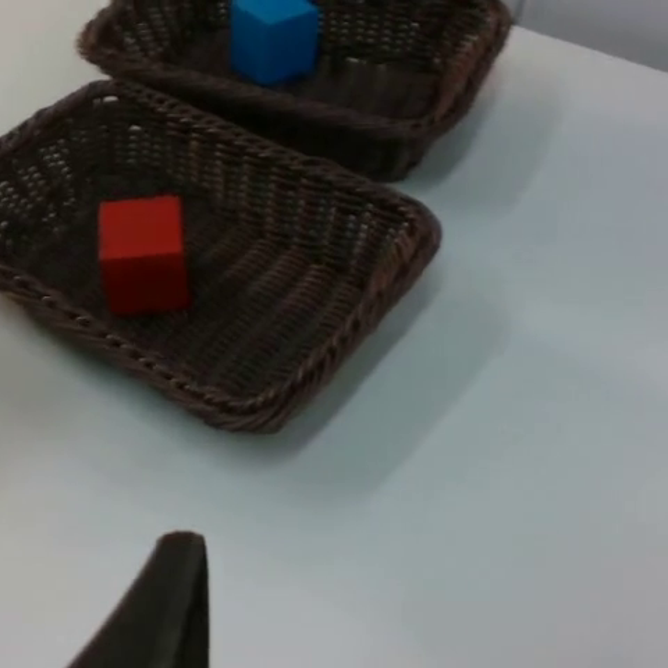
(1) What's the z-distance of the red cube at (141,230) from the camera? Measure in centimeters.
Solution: Somewhere near 49.6 centimeters.
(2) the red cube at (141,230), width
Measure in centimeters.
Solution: 4.7 centimeters or so.
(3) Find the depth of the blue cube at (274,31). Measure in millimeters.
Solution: Close to 636 millimeters.
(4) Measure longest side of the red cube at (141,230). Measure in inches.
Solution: Around 2.7 inches long.
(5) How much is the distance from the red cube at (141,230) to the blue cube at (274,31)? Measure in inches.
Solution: My estimate is 9.2 inches.
